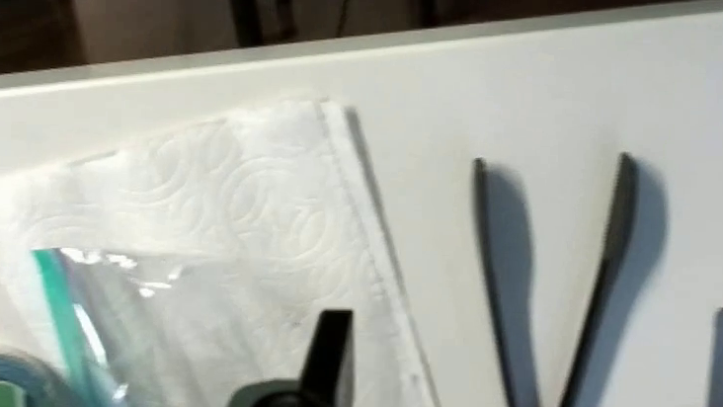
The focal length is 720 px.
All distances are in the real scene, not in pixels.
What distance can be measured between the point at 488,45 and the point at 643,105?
7.9 centimetres

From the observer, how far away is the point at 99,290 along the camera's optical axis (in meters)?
0.37

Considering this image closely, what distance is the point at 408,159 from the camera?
0.34m

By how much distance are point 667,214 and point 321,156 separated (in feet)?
0.57

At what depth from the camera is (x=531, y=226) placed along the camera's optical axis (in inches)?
13.95

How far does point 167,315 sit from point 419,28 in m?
0.19

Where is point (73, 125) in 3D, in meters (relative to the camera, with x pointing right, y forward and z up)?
(-0.127, 0.336, 0.034)

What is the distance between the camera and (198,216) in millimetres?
351

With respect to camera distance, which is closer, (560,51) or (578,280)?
(560,51)

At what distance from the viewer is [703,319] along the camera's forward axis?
1.233 feet

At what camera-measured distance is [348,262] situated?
36.1 cm

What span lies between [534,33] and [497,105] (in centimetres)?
3.5

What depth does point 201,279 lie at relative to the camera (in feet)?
1.19

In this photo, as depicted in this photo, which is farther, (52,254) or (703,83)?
(52,254)

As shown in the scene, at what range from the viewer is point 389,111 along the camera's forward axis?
1.090 feet

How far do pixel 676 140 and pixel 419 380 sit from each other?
18.0cm

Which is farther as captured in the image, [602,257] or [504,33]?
[602,257]

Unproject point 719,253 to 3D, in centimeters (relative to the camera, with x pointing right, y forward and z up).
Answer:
(18.4, 36.1, -2.5)

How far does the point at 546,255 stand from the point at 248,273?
0.15m

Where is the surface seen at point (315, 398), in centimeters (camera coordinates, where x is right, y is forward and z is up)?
(-0.8, 11.9, -3.2)

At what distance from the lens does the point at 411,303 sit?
1.218 feet
